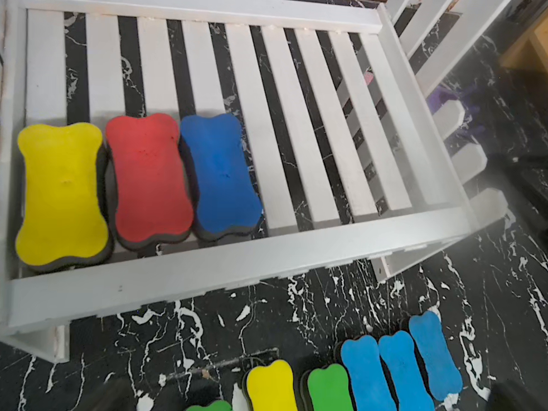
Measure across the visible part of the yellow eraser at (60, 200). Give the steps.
True size ≈ 6.8 cm
Opposite edges: (58, 126), (63, 267)
Size in pixels = √((63 − 58)² + (267 − 126)²) = 141 px
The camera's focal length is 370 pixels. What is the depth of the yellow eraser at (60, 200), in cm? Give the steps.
Distance from the camera = focal length × true size ÷ size in pixels = 370 × 6.8 ÷ 141 = 17.8 cm
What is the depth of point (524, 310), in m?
0.44
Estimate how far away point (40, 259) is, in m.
0.16
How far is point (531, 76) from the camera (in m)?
0.66
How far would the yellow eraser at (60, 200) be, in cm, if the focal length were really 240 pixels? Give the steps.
Distance from the camera = focal length × true size ÷ size in pixels = 240 × 6.8 ÷ 141 = 11.6 cm
